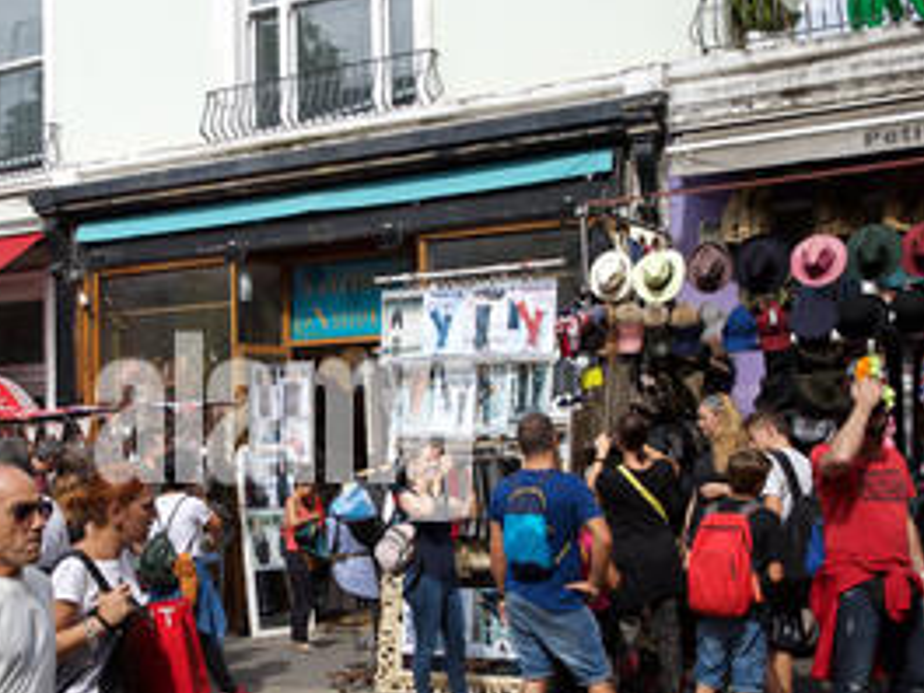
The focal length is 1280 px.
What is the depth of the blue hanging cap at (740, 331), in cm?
953.9
